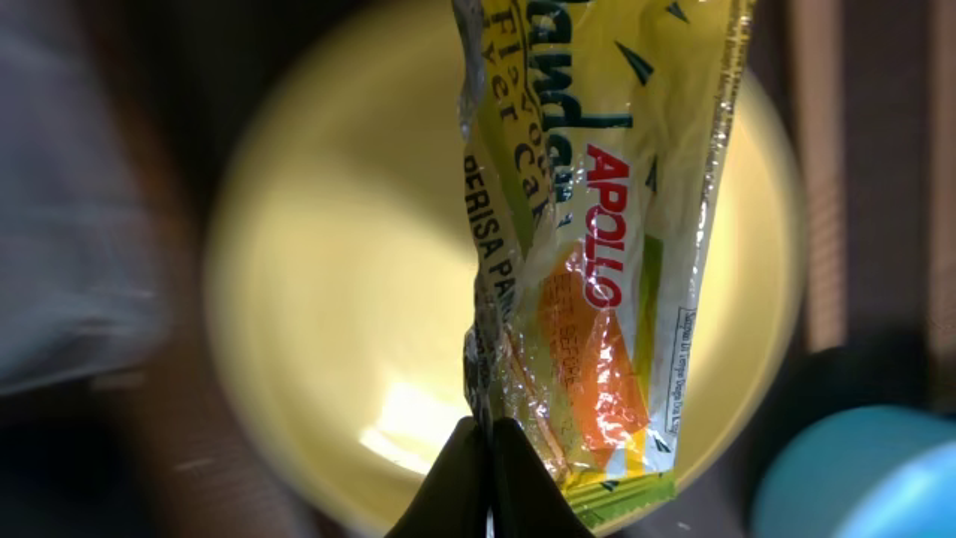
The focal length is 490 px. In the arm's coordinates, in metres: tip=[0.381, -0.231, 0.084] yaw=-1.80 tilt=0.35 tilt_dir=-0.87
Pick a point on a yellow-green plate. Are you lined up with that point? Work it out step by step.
Yellow-green plate: at (339, 271)
Where the gripper would land: (427, 316)
Error right in the picture ≈ -0.031 m
Error up in the picture ≈ 0.018 m
Picture right, in the arm's axes = (cos(yaw), sin(yaw)) = (cos(-1.80), sin(-1.80)) = (-0.227, -0.974)
Picture up, in the arm's axes = (-sin(yaw), cos(yaw)) = (0.974, -0.227)
Move = error right · picture right + error up · picture up = -0.031 · (-0.227, -0.974) + 0.018 · (0.974, -0.227) = (0.025, 0.026) m
Target = tip + move = (0.381, -0.231) + (0.025, 0.026) = (0.406, -0.205) m
Length of the move = √(0.025² + 0.026²) = 0.036 m
Lined up (within 0.02 m)? 0.036 ≥ 0.02, so no
